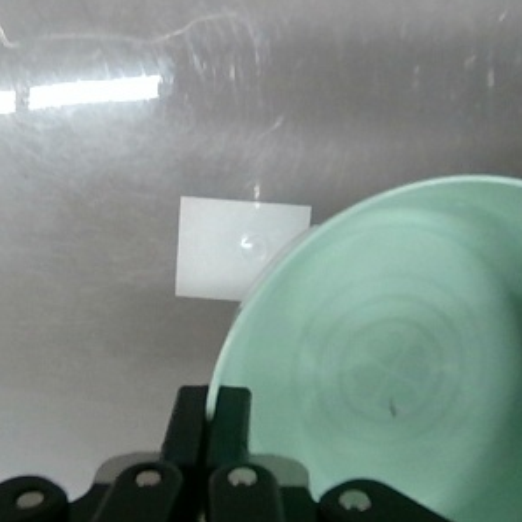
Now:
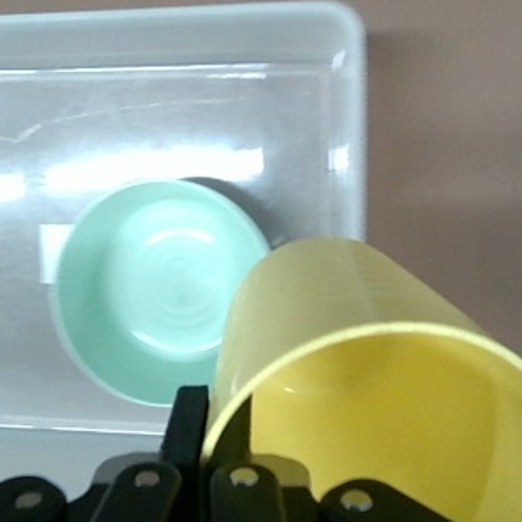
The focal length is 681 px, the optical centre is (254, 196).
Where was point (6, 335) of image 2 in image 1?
[102, 376]
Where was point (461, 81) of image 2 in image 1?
out of view
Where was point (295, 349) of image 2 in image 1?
moved
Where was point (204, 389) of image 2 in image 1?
on the gripper
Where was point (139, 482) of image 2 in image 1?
on the gripper
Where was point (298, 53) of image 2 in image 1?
out of view
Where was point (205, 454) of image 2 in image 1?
on the gripper
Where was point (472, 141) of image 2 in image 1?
out of view
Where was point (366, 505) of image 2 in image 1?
on the gripper
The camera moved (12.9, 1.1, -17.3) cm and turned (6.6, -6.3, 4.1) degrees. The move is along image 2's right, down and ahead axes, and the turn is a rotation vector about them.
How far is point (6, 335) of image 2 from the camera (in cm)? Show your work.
Match in image 1: (102, 376)
Lens distortion: small
Without the rotation = (102, 376) rotated by (-6.6, 6.3, -4.1) degrees = (191, 467)
Shift in x = 191 − 6 = 185 px
Pixels from centre = 191 − 254 = -63 px
Depth = (focal length × move right − pixels from centre × move ahead) ÷ shift = (681 × 12.9 − (-63) × (-17.3)) ÷ 185 = (8784.9 − 1089.9) ÷ 185 = 7695 ÷ 185 = 41.6 cm
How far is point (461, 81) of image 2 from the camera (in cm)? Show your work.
Match in image 1: out of view, so can't triangulate
Depth by eye ≈ 37.2 cm
